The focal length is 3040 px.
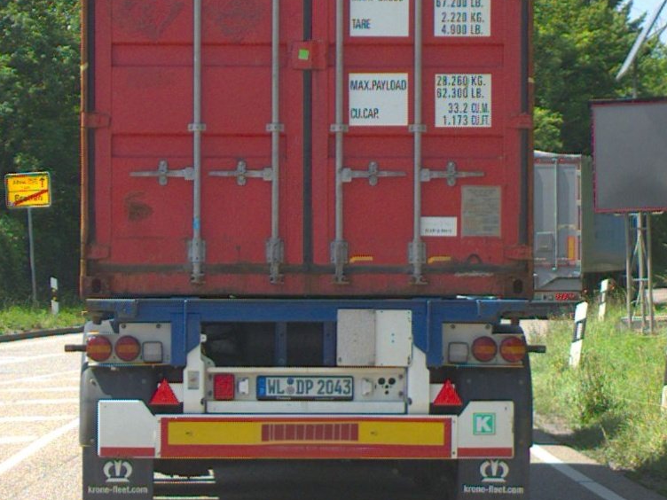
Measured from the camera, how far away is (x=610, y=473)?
21863 millimetres

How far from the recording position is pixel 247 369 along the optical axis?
16.2 meters

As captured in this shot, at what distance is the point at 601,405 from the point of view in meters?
29.5

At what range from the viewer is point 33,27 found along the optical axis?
69.6 m

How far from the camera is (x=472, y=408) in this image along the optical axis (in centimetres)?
1591

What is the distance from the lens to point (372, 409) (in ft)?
51.9

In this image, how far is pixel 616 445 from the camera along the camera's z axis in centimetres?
2546
